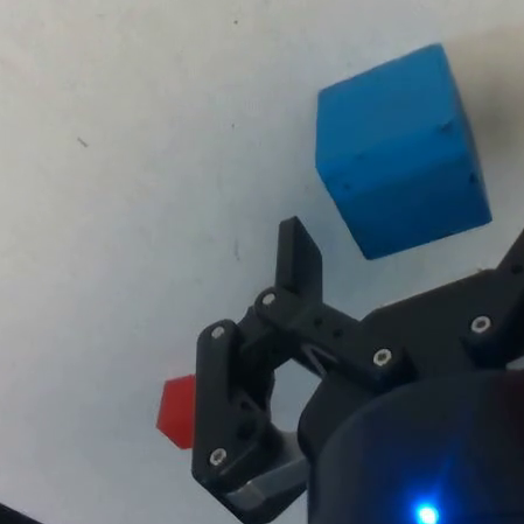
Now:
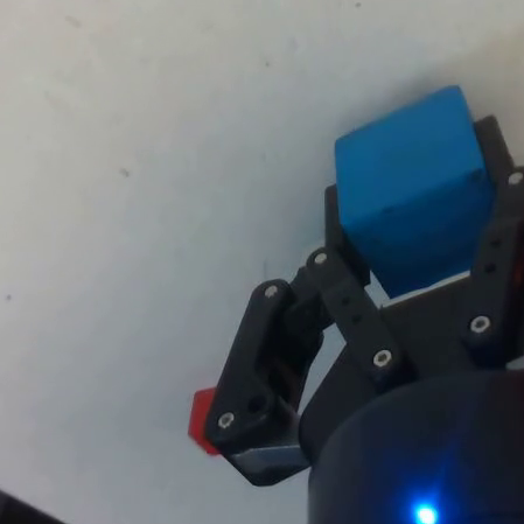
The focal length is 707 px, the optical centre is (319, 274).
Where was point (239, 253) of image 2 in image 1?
[210, 233]
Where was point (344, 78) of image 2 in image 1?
[321, 39]
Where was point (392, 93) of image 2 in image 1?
[373, 57]
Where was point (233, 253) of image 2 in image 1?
[204, 233]
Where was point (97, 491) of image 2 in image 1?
[64, 489]
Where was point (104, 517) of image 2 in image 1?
[72, 515]
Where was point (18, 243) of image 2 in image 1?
out of view
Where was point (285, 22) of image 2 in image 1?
out of view
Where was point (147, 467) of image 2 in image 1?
[117, 463]
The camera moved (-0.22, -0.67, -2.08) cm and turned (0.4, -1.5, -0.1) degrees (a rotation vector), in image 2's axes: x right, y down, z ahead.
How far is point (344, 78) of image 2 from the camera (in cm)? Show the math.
In image 1: (321, 39)
Lens distortion: small
With the camera's turn undone = (321, 39) rotated by (-0.4, 1.5, 0.1) degrees = (340, 44)
Shift in y = 44 - 78 = -34 px
Pixels from centre = 44 - 274 = -230 px
Depth = (focal length * move down - pixels from centre * move ahead) / shift = (707 * (-0.67) - (-230) * (-2.08)) / (-34) = (-473.69 - 478.4) / (-34) = -952.09 / (-34) = 28.0 cm
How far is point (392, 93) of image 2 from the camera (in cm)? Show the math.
In image 1: (373, 57)
Lens distortion: small
With the camera's turn undone = (373, 57) rotated by (-0.4, 1.5, 0.1) degrees = (392, 62)
Shift in y = 62 - 93 = -31 px
Pixels from centre = 62 - 274 = -212 px
Depth = (focal length * move down - pixels from centre * move ahead) / shift = (707 * (-0.67) - (-212) * (-2.08)) / (-31) = (-473.69 - 440.96) / (-31) = -914.65 / (-31) = 29.5 cm
